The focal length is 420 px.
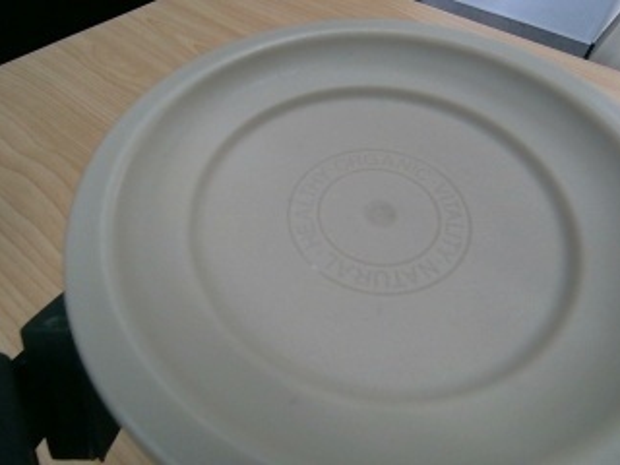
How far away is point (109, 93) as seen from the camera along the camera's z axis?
338 mm

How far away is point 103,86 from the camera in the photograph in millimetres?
344

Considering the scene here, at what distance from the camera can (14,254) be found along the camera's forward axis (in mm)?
241

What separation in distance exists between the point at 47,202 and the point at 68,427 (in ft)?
0.806

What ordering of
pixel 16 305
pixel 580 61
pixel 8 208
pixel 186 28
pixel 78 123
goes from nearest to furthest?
pixel 16 305 < pixel 8 208 < pixel 78 123 < pixel 580 61 < pixel 186 28

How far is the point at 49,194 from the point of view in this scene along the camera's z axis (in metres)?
0.270

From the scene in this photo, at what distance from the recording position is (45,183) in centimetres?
27.6

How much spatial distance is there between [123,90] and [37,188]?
113 millimetres

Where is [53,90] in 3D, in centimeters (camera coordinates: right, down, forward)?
(-21.0, -11.7, 34.3)

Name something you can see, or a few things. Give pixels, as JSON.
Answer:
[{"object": "round cream plastic plate", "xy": [388, 252]}]

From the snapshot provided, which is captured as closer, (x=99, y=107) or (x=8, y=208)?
(x=8, y=208)

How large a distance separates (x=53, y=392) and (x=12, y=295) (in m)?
0.202

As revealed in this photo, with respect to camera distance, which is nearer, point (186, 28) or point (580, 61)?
point (580, 61)

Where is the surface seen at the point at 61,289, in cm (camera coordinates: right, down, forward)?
(-13.3, 3.1, 22.6)

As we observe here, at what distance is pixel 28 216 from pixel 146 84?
0.146 meters

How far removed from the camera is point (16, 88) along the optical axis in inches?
13.60

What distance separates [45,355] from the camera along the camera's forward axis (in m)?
0.062

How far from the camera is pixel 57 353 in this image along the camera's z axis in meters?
0.062
